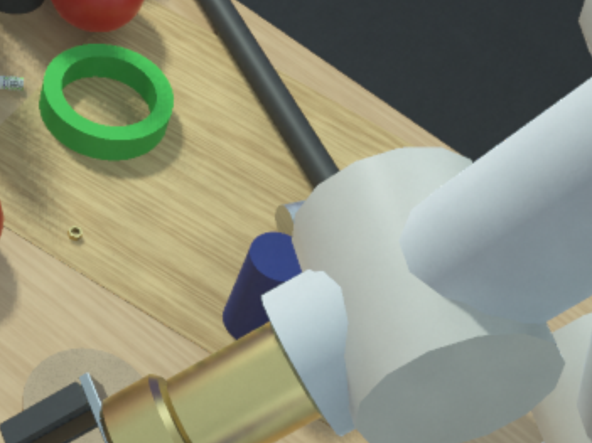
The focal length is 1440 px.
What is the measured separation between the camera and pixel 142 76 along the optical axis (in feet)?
3.733

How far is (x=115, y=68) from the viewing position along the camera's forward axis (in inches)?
45.03

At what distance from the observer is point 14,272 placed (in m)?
1.006

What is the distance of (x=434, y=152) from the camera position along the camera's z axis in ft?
2.417

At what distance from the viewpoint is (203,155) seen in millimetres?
1128
